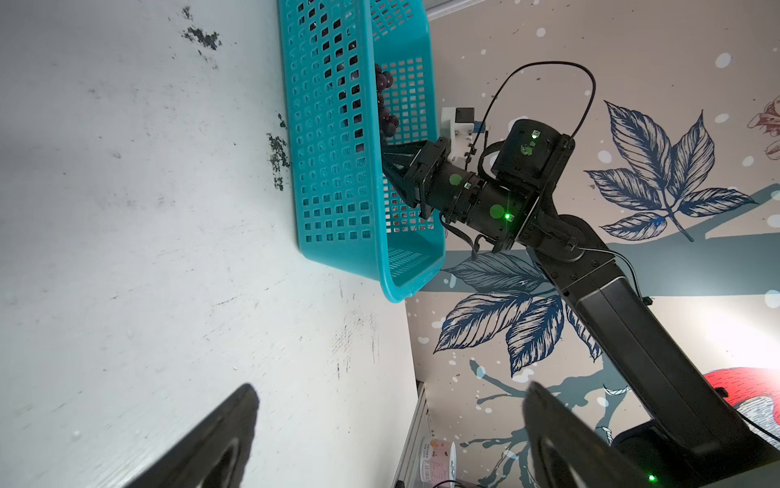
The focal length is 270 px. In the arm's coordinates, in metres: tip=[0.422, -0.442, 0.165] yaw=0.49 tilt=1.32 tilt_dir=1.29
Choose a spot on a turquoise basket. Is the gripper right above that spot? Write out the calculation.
Turquoise basket: at (361, 232)
Spot straight below the gripper: (131, 372)
Error right in the image ~ 0.087 m
Error up in the image ~ 0.089 m
Image right, in the arm's axes = (cos(yaw), sin(yaw)) = (cos(0.49), sin(0.49)) = (0.882, 0.471)
Image up, in the arm's axes = (-sin(yaw), cos(yaw)) = (-0.471, 0.882)
Move = error right * image right + error up * image up = 0.087 * (0.882, 0.471) + 0.089 * (-0.471, 0.882) = (0.035, 0.119) m
New position = tip + move = (0.422, -0.442) + (0.035, 0.119) = (0.457, -0.323) m
Length of the move = sqrt(0.035**2 + 0.119**2) = 0.124 m
Lined up (within 0.02 m)? 0.124 >= 0.02, so no
